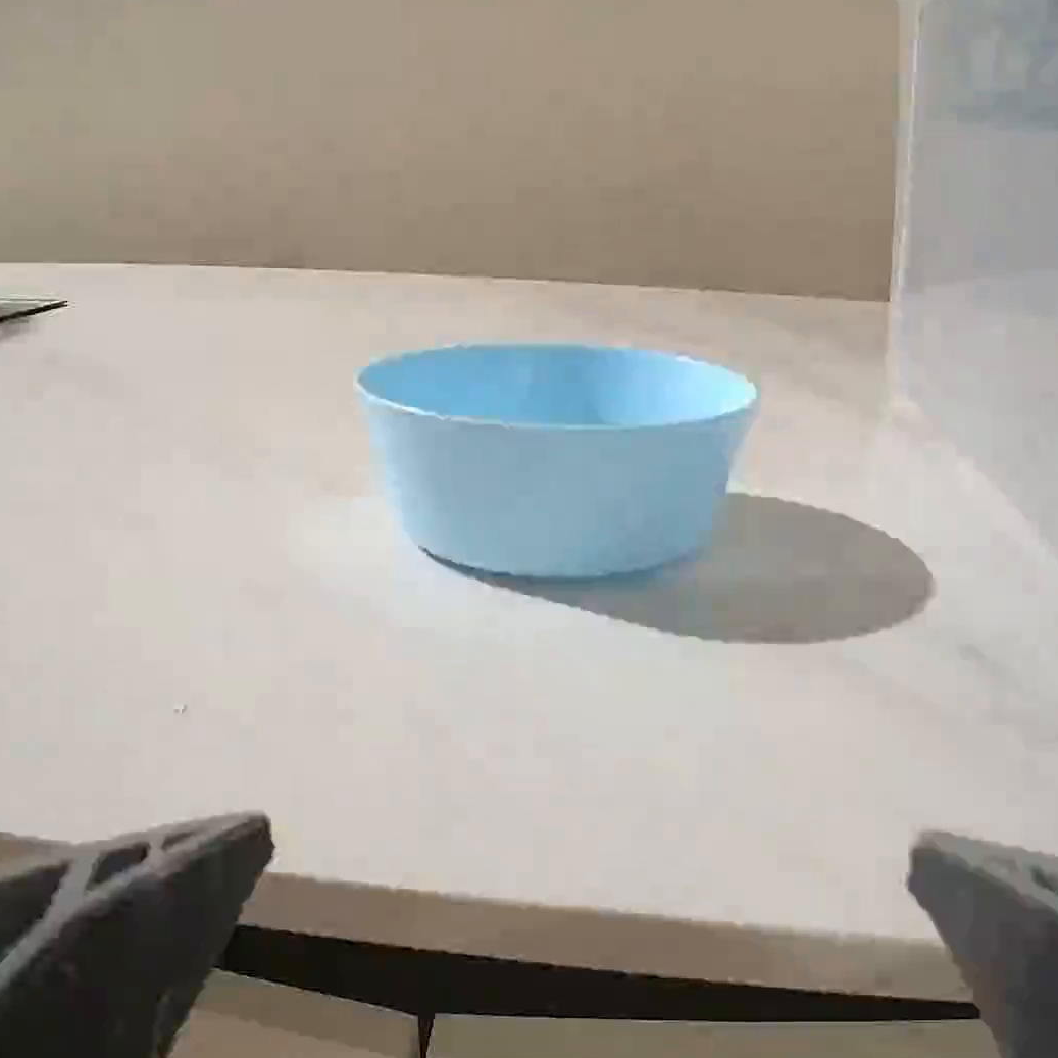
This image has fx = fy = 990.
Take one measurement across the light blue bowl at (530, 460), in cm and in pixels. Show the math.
Actual size ~ 9.8 cm
Opposite edges: (376, 455), (730, 466)
Size in pixels = sqrt((730 - 376)**2 + (466 - 455)**2) = 354 px
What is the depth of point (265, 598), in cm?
25.4
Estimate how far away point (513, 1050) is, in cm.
15.1
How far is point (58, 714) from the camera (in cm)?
19.7
